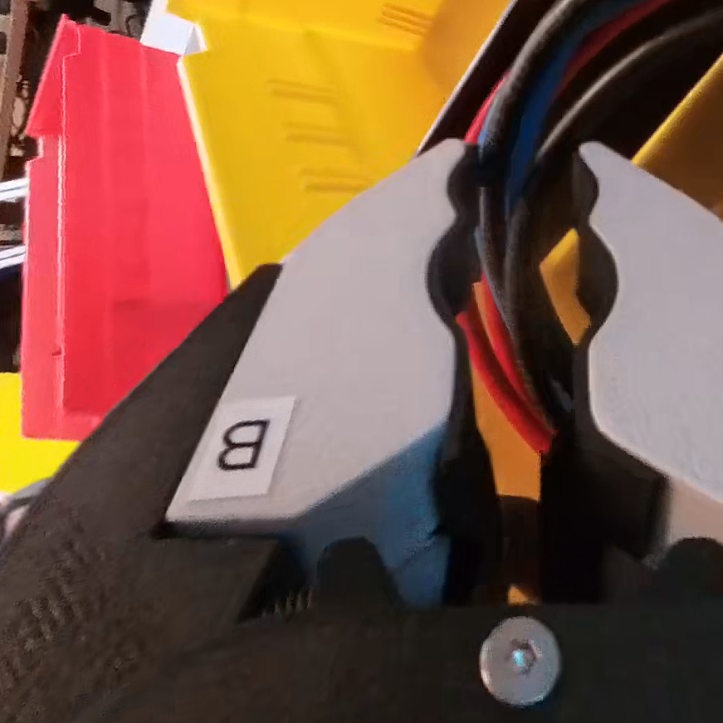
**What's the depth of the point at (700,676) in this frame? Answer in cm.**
5.1

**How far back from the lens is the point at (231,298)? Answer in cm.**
9.6

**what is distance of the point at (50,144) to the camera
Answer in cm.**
68.4

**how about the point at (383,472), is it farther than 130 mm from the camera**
Nope

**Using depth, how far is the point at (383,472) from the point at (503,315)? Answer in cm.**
7.1

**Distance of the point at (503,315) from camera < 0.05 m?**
Nope

